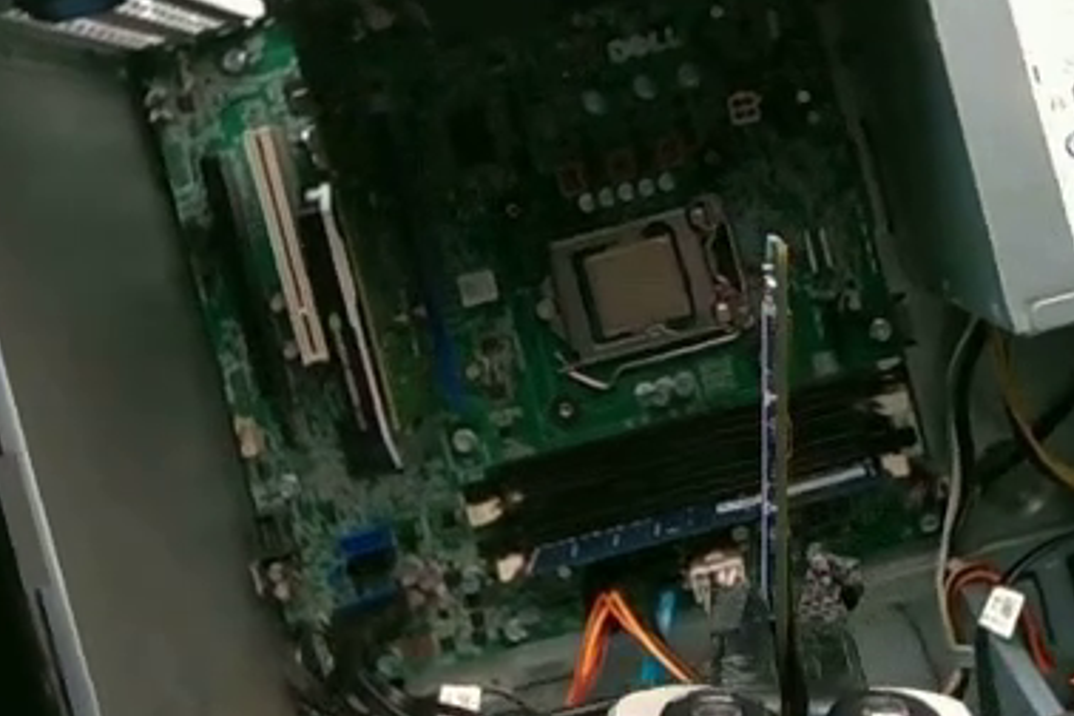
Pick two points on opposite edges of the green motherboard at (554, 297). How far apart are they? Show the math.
Physical size ≈ 24.3 cm
Endpoints: (226, 380), (874, 218)
Size in the image = √((874 - 226)² + (380 - 218)²) = 668 px
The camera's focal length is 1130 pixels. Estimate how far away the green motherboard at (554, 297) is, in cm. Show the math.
Depth = focal length · physical size / size in the image = 1130 · 24.3 / 668 = 41.1 cm
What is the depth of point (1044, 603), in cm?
41.7
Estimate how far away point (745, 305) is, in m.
0.41
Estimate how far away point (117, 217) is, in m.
0.37
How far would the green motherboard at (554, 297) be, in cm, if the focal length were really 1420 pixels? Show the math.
Depth = focal length · physical size / size in the image = 1420 · 24.3 / 668 = 51.7 cm
